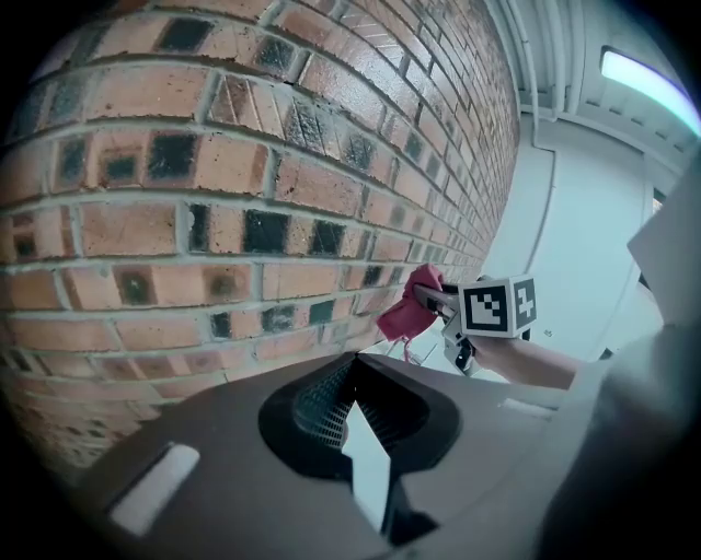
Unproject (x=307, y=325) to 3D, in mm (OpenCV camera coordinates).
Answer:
(-74, 79, 261)

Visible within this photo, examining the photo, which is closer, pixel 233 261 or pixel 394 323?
pixel 233 261

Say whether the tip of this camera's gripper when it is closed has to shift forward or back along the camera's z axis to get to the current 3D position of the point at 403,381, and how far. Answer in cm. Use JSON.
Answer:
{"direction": "back", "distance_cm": 4.1}

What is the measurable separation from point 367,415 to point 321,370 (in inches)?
1.78

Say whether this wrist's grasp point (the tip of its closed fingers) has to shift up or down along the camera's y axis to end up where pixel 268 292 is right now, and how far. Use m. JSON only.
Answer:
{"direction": "up", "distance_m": 0.034}

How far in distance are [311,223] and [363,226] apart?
83mm

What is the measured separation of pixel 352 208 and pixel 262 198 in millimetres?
113

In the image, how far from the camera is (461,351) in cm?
20.5

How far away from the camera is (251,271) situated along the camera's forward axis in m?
0.168

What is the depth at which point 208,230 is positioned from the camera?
0.401 ft

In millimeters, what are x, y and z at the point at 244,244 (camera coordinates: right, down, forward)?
(-110, -34, 150)

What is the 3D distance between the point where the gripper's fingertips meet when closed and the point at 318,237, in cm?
14.7

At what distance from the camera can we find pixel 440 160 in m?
0.276

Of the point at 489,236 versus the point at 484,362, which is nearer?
the point at 484,362

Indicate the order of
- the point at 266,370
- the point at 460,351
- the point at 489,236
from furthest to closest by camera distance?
the point at 489,236, the point at 266,370, the point at 460,351

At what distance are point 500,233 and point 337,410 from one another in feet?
5.844

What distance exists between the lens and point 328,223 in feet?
0.658

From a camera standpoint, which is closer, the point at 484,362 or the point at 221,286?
the point at 221,286

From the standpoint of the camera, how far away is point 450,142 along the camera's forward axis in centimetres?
26.9

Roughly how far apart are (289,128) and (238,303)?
197mm

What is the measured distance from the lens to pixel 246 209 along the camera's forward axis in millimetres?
137

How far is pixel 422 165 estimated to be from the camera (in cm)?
25.2

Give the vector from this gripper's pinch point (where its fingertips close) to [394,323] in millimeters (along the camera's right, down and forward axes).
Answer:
(76, 38, 205)

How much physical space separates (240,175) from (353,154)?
5.09 inches

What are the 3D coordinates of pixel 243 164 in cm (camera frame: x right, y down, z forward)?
(-9.8, -10.2, 11.5)

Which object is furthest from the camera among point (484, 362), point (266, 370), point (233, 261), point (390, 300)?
point (390, 300)

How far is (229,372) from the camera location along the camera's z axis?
20.1cm
